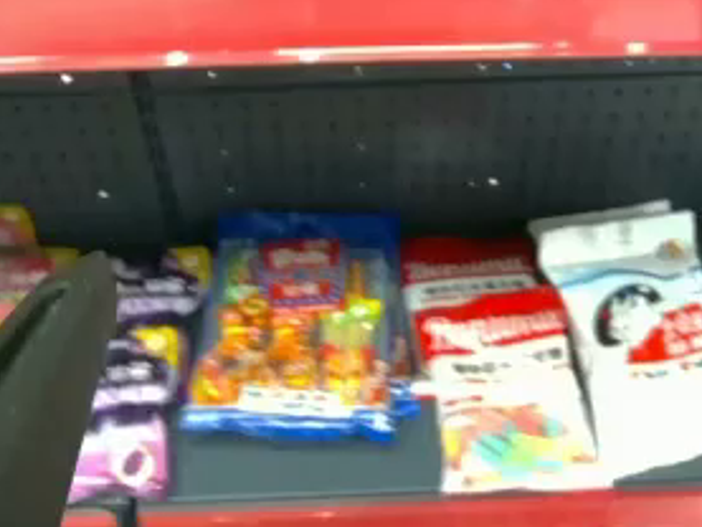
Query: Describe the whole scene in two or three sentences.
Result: Several colourful packaged snacks or sweets are laid out in a row on a dark shelf with red edges above and below. The packets include purple, blue, red and white ones, and a dark perforated panel stands behind them. The image is blurry, and a dark gripper part shows at the left edge.
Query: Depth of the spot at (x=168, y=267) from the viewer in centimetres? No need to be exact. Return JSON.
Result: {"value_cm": 74}
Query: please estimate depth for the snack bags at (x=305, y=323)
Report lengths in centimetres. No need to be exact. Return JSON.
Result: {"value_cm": 67}
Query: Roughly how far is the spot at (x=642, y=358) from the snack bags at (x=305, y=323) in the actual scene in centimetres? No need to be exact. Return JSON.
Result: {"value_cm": 26}
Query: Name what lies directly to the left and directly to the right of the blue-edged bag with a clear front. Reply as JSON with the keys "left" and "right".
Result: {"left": "purple packets", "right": "red and white bags"}
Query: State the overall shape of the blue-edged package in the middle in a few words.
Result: Roughly rectangular
